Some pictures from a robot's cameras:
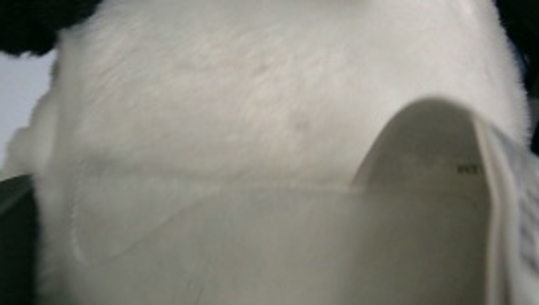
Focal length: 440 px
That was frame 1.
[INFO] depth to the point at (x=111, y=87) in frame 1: 8.3 cm
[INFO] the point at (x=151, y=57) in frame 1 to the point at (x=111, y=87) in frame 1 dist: 1.0 cm
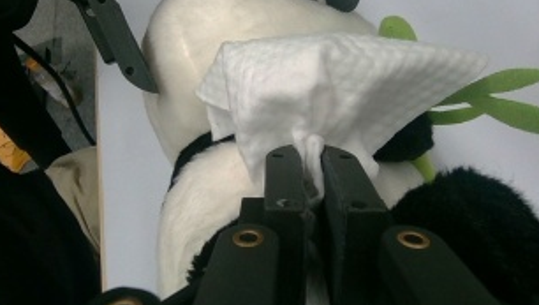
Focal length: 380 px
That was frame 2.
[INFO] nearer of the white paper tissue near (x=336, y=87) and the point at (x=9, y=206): the white paper tissue near (x=336, y=87)
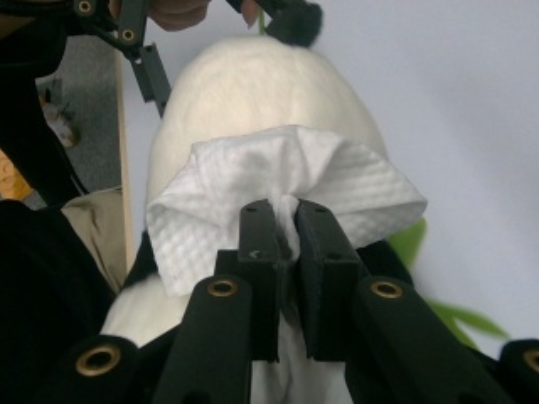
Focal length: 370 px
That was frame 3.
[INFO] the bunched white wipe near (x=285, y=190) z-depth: 11.3 cm
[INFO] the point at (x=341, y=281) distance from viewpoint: 7.5 cm
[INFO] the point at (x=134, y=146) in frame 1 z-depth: 7.9 cm
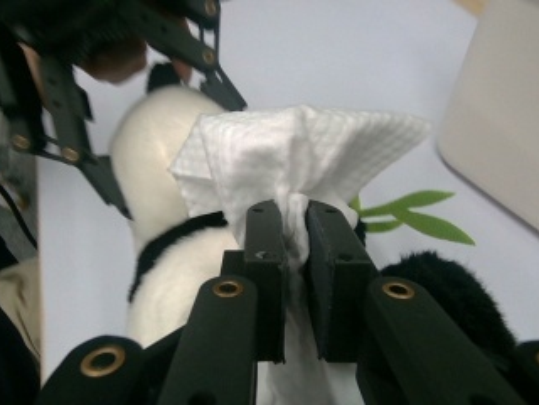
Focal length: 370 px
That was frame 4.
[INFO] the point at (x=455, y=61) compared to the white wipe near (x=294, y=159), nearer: the white wipe near (x=294, y=159)
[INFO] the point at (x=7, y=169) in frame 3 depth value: 114.9 cm
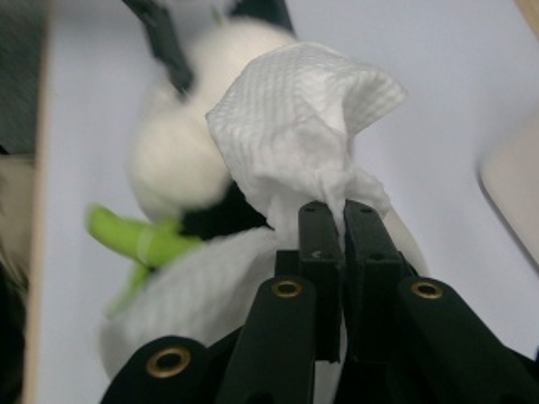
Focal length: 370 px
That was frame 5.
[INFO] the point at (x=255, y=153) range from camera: 11.7 cm
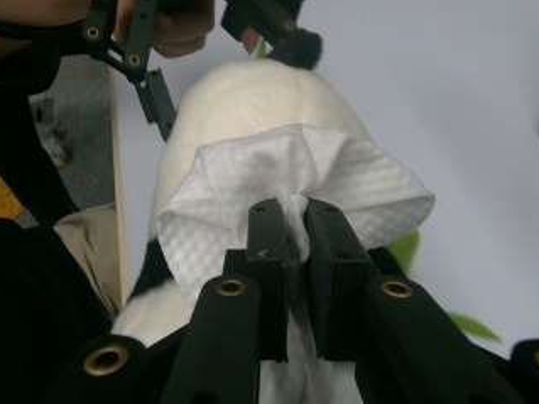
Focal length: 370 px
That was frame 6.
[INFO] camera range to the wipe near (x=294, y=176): 11.0 cm
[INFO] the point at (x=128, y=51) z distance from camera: 17.4 cm
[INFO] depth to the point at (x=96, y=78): 143.7 cm
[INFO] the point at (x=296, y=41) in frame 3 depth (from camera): 18.6 cm
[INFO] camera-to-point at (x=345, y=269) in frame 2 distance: 7.7 cm
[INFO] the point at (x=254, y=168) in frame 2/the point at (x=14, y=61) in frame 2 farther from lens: the point at (x=14, y=61) in frame 2
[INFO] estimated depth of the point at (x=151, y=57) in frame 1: 8.4 cm
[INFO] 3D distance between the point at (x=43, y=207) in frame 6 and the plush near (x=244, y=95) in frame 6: 50.8 cm
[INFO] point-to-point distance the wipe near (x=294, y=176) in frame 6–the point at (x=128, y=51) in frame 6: 11.9 cm
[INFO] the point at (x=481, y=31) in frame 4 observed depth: 22.8 cm
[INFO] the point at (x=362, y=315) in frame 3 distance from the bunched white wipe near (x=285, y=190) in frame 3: 5.4 cm
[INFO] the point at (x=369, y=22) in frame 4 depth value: 44.1 cm
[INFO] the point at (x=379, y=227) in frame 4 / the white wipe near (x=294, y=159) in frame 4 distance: 19.9 cm
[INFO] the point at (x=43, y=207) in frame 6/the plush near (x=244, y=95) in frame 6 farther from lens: the point at (x=43, y=207) in frame 6
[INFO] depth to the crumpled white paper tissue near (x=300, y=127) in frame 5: 11.0 cm
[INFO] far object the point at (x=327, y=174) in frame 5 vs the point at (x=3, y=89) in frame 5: the point at (x=3, y=89) in frame 5
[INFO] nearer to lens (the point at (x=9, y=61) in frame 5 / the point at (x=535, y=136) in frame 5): the point at (x=535, y=136) in frame 5
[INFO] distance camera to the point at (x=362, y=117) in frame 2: 12.7 cm
